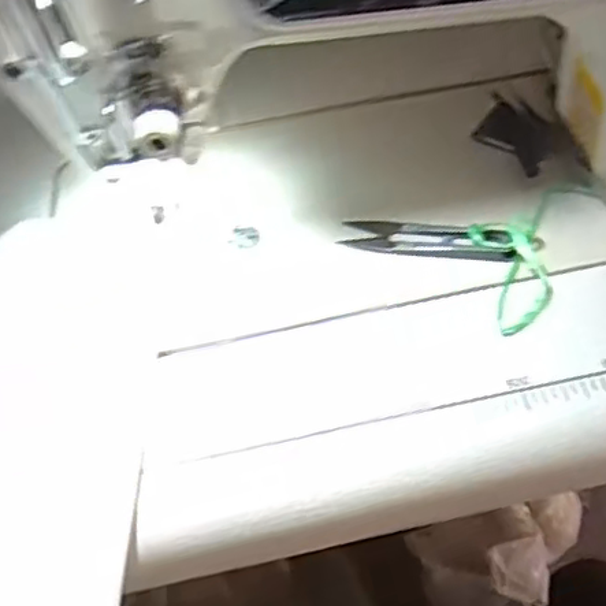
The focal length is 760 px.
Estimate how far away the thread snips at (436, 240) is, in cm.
42.7
